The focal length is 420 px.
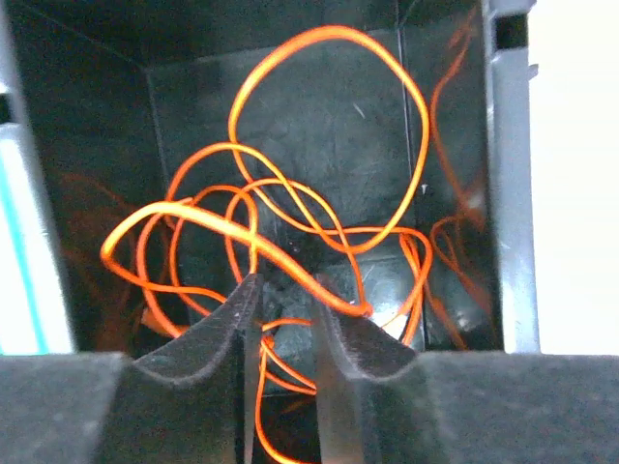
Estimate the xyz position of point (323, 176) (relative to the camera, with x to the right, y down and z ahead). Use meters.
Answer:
(0.005, -0.022, 0.167)

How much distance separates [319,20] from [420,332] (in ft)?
0.407

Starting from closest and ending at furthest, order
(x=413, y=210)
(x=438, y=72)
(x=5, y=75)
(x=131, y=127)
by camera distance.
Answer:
1. (x=5, y=75)
2. (x=438, y=72)
3. (x=131, y=127)
4. (x=413, y=210)

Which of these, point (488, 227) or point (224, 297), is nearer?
point (488, 227)

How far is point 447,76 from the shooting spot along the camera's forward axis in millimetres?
112

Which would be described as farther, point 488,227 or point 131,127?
point 131,127

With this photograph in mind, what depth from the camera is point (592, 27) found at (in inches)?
6.31

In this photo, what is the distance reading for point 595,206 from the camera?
0.170 m

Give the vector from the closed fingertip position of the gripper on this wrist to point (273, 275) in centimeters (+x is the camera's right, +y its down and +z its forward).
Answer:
(-0.7, 0.0, 2.4)

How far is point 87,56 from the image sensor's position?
0.391 feet

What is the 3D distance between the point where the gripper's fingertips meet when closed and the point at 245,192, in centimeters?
4.1

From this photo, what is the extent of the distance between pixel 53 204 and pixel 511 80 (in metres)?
0.107

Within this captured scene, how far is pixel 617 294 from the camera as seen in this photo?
176mm

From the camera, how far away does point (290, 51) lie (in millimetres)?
153

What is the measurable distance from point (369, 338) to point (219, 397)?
33 mm

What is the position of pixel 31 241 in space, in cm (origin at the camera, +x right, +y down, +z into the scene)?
(-6.7, 0.2, 9.7)

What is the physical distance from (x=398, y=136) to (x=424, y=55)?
0.126ft

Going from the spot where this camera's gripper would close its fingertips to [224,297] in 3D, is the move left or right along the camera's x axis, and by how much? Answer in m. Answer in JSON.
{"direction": "left", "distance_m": 0.027}

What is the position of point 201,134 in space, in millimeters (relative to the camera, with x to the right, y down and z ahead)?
(-43, -38, 165)

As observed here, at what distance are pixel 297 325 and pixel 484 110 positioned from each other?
0.379ft

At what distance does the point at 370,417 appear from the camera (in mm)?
54

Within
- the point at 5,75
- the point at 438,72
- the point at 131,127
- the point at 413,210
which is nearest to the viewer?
the point at 5,75

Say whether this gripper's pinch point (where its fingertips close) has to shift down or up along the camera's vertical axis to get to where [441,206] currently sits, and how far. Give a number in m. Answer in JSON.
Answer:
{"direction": "up", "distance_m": 0.025}

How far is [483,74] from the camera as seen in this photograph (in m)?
0.090

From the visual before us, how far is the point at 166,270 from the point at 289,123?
0.076 metres

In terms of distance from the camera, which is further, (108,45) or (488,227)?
(108,45)

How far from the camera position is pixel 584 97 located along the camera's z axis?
164 mm
